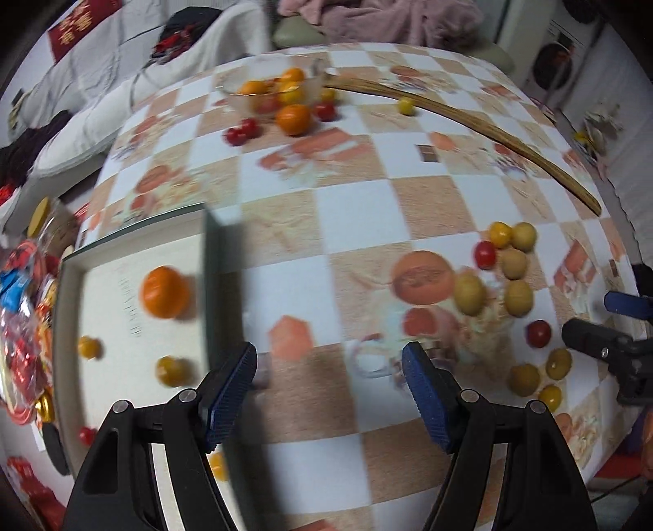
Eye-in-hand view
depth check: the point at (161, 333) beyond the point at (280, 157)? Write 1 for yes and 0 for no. 0
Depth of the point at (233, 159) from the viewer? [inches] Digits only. 8.7
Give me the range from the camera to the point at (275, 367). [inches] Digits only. 6.3
